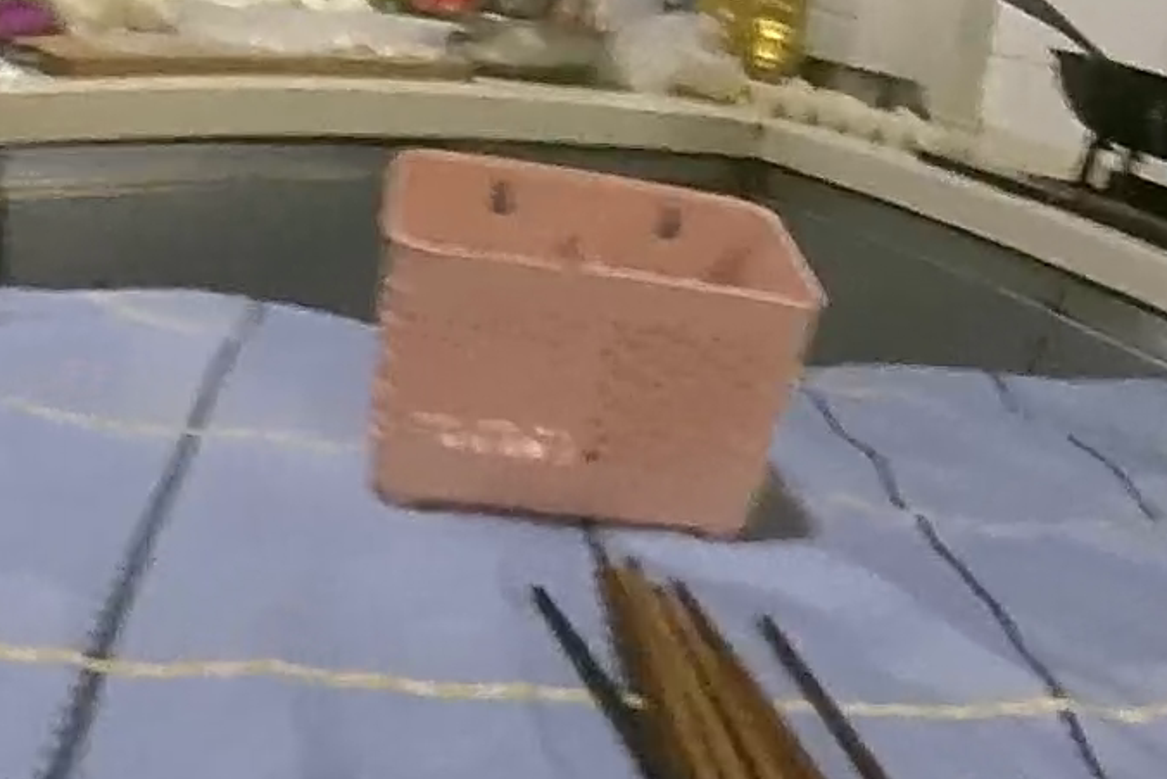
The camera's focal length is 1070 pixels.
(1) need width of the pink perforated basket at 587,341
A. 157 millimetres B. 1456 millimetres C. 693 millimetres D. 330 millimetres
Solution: A
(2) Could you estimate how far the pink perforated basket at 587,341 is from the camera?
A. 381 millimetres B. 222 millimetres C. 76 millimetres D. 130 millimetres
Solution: A
